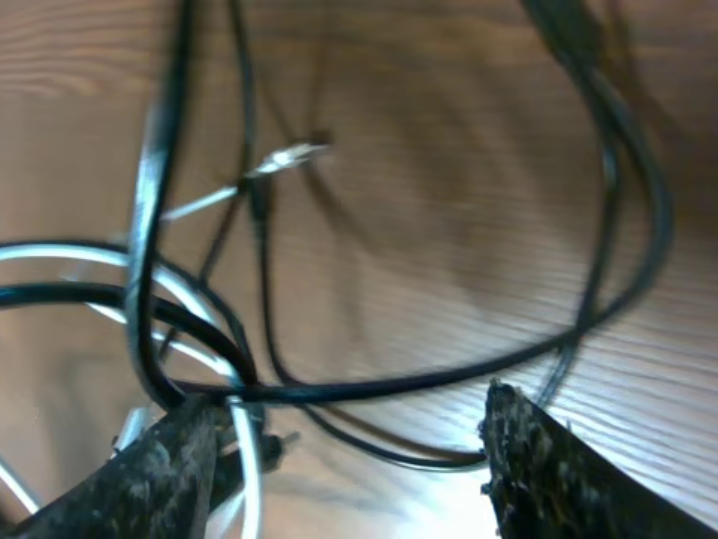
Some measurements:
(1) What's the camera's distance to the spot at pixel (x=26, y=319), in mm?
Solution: 410 millimetres
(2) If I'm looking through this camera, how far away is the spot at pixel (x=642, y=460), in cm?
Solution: 15.2 centimetres
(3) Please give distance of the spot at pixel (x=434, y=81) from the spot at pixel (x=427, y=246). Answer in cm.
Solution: 6.4 centimetres
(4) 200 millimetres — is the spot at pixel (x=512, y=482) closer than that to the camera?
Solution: Yes
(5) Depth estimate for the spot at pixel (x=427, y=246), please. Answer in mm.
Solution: 193 millimetres
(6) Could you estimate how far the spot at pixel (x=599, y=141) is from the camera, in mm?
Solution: 158 millimetres
